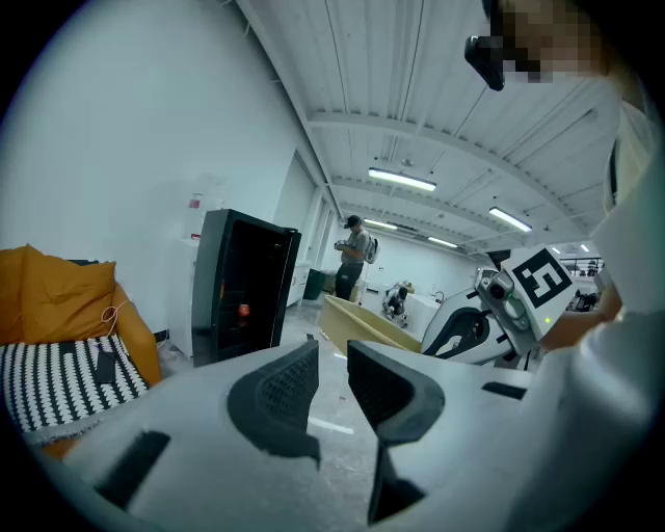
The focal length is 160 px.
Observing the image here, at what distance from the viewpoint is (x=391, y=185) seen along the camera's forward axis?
3.288m

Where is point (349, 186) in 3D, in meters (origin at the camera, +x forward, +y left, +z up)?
(3.602, -0.424, 1.945)

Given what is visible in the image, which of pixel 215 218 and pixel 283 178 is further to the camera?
pixel 283 178

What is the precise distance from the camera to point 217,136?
0.865 m

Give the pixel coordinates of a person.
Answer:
[355, 255]

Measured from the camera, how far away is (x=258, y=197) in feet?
5.394

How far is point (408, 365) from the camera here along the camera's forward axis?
65 mm

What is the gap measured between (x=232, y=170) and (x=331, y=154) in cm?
218.1

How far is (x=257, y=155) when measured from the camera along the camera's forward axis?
1384 mm

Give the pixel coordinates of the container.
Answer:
(364, 324)

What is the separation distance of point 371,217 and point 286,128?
3909 millimetres

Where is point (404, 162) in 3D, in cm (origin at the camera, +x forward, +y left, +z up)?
(186.7, -102.1, 145.5)

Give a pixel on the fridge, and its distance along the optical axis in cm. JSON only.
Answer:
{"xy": [234, 281], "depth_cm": 88.6}

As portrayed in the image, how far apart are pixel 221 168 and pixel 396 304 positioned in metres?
3.532

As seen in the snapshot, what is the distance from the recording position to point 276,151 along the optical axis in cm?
166.5

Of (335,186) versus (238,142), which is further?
(335,186)

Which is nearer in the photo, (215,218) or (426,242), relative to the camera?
(215,218)

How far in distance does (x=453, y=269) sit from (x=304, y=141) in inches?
240.07

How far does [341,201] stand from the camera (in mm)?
4915

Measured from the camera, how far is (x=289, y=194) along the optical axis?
267.9 cm
